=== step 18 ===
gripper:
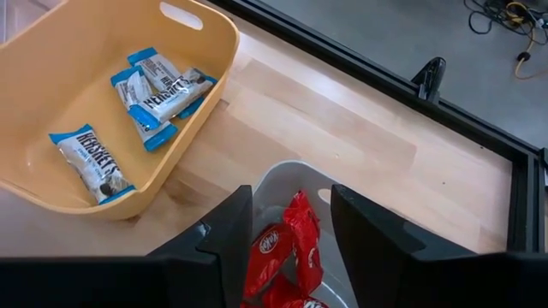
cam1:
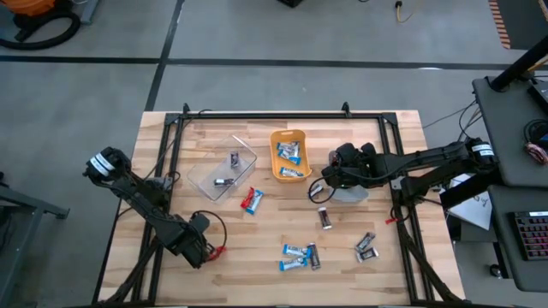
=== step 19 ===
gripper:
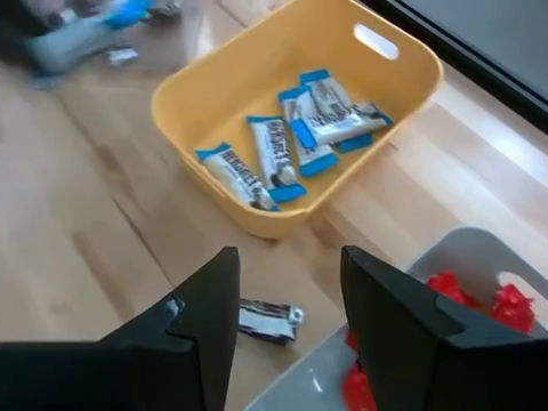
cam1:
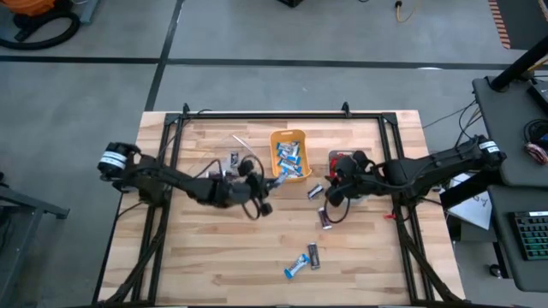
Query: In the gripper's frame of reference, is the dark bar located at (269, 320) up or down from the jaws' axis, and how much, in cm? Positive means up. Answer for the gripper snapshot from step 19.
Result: -11.3
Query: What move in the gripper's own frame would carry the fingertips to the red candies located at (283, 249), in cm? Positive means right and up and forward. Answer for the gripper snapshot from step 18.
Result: -0.3, -9.2, 8.3
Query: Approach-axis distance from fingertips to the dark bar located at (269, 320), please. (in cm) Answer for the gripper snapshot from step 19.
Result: 12.0
